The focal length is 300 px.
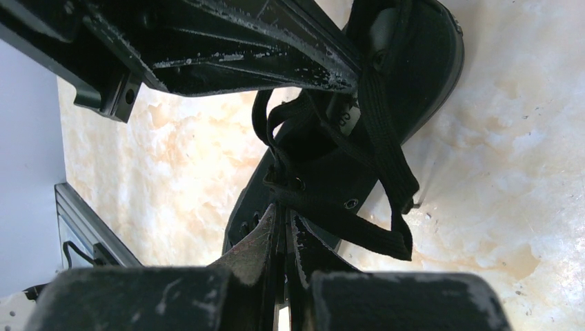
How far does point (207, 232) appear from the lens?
329 millimetres

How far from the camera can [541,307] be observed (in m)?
0.155

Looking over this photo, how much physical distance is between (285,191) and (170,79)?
6.6 centimetres

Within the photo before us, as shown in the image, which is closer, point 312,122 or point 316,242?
point 316,242

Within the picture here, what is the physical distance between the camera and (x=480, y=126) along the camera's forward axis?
15.6 cm

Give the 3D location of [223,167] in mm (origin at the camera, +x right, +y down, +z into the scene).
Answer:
(-68, 0, 291)

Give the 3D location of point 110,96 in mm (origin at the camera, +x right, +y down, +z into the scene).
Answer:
(-68, -27, 111)

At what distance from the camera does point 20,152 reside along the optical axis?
0.573m

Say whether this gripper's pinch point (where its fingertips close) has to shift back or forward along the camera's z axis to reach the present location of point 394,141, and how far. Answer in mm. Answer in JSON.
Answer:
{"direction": "back", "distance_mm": 30}

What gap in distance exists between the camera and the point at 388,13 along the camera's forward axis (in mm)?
130

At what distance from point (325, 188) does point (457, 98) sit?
8.6 centimetres

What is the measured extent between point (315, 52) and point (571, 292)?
171mm

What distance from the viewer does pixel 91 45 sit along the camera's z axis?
9.7 centimetres

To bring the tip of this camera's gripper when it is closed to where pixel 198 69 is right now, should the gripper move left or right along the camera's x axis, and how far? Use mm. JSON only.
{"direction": "left", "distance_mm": 35}

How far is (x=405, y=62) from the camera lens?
13.9cm

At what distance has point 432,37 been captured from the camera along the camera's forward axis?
0.133m

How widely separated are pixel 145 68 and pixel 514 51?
16.5 cm

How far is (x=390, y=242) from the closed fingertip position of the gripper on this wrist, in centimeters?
5.4

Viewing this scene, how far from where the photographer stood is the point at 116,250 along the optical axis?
50.1cm

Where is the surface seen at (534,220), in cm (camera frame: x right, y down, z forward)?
(12.3, 2.7, 15.0)

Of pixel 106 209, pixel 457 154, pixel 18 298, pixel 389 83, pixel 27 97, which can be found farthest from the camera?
pixel 27 97

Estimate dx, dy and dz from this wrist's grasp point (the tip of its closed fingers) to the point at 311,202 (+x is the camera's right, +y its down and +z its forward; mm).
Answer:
(12, -6, -26)

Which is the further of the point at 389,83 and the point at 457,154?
the point at 457,154

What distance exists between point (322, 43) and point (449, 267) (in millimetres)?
154

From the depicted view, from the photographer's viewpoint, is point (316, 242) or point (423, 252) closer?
point (316, 242)

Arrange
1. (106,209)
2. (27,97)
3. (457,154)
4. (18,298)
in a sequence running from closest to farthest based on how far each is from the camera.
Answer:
(457,154)
(18,298)
(106,209)
(27,97)

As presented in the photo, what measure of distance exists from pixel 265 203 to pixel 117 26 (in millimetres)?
143
